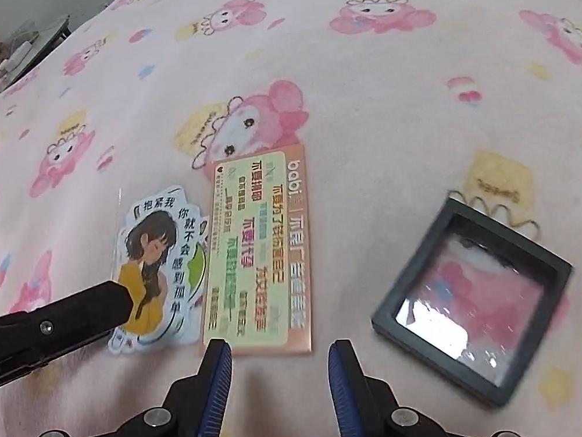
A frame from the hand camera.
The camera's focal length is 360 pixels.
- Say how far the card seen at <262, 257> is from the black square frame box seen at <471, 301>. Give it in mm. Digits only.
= 100
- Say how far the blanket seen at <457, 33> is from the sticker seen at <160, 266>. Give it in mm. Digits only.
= 260
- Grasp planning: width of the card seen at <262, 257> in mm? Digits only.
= 52
